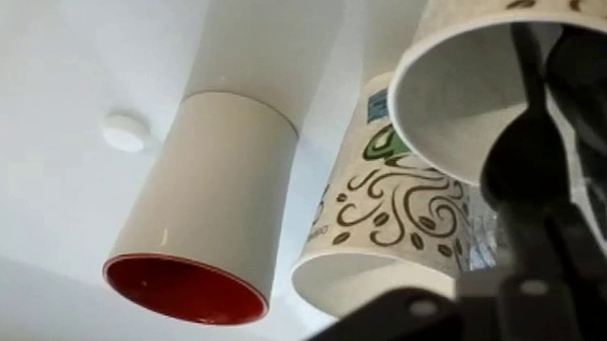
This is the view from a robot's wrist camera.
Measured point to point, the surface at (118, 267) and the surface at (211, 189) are 2.6 in apart.
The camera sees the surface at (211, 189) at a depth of 15.7 in.
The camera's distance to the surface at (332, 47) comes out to 15.5 in.
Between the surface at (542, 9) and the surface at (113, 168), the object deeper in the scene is the surface at (113, 168).
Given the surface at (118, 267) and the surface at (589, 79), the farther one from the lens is the surface at (118, 267).
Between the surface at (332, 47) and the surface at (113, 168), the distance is 8.6 in.
